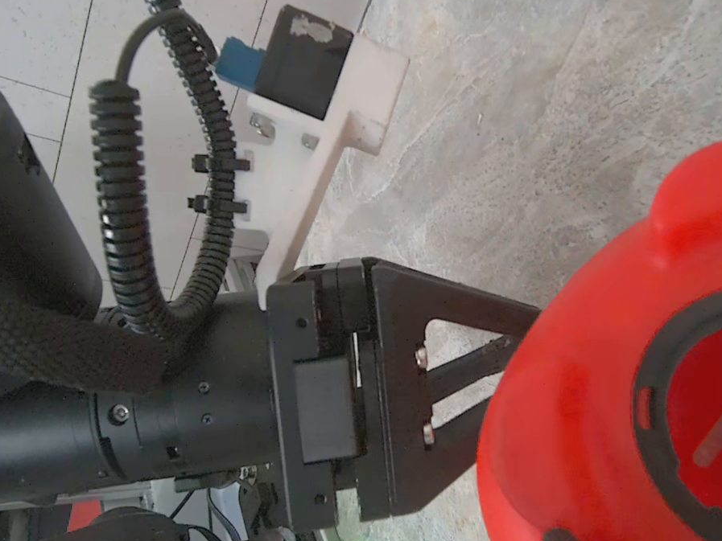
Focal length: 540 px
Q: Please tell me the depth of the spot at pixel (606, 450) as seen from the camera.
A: About 3.5 inches.
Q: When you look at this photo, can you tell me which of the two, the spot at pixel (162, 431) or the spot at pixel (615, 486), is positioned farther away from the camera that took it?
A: The spot at pixel (162, 431).
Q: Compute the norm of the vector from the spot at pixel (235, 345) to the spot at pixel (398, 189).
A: About 7.8 inches.
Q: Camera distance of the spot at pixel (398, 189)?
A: About 13.8 inches.
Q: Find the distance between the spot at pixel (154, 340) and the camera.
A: About 6.3 inches.
